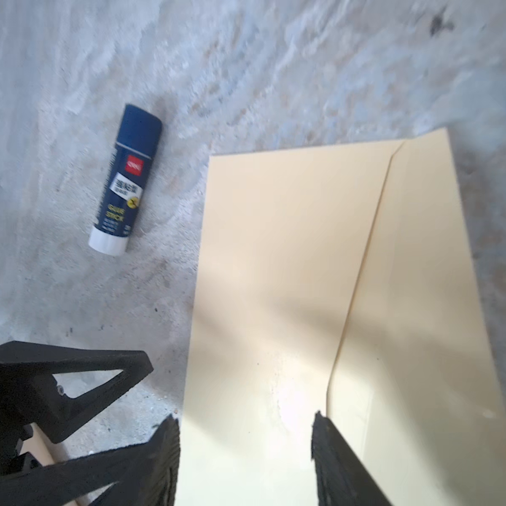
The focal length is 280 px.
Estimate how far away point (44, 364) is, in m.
0.149
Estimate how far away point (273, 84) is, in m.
0.159
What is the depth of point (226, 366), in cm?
17.2
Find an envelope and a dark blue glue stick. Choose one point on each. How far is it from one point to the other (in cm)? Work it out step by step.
Envelope: pixel (340, 324), depth ≈ 13.7 cm
Dark blue glue stick: pixel (140, 129), depth ≈ 18.9 cm
Offset across the image ≈ 16.2 cm
Depth offset = 18.9 - 13.7 = 5.2 cm
Straight-line distance = √(offset across the image² + depth offset²) = √(16.2² + 5.2²) = 17.0 cm
